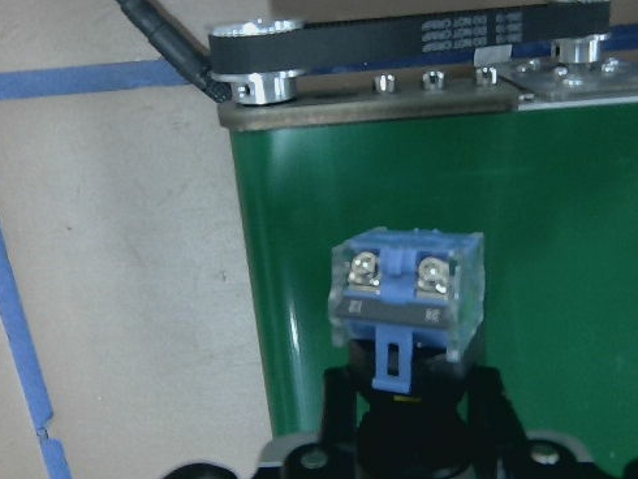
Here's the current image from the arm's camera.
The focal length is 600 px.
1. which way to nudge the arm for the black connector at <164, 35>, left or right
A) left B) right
A) left
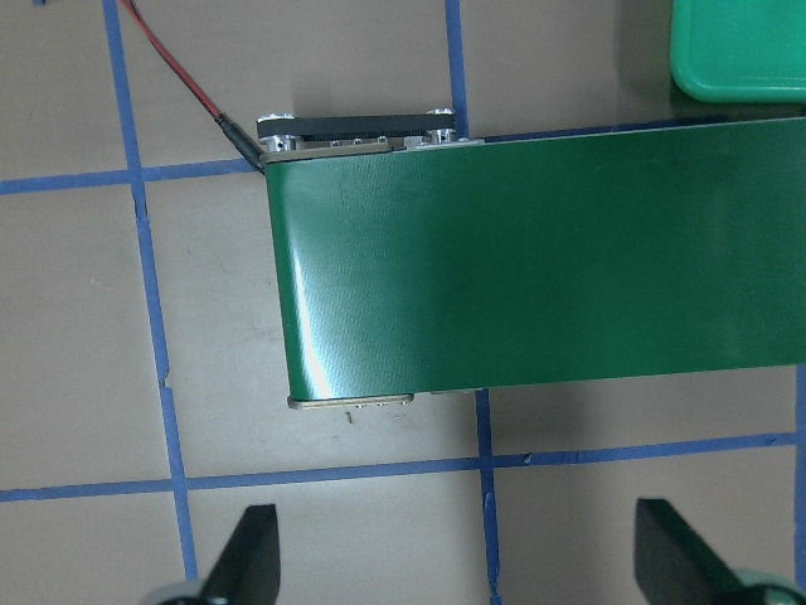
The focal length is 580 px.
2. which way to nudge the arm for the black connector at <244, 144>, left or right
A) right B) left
B) left
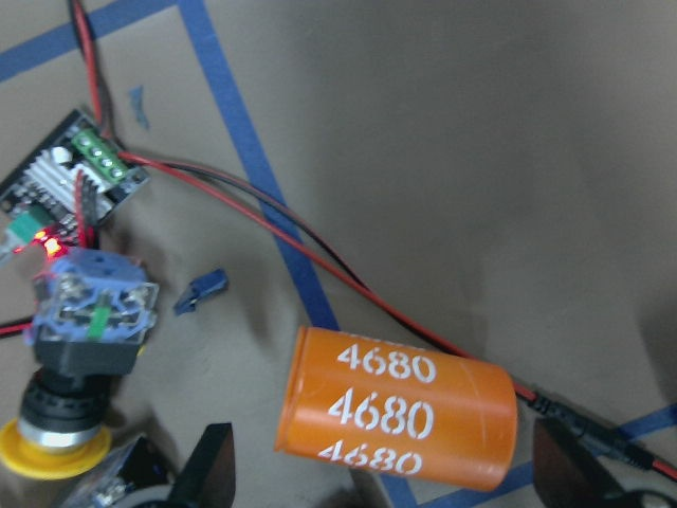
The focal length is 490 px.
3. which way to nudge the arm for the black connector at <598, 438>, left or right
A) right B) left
A) right
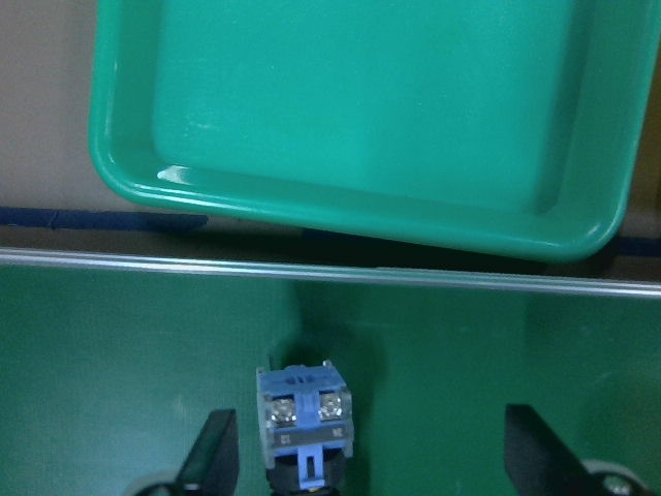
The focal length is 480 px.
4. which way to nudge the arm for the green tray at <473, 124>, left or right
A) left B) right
B) right
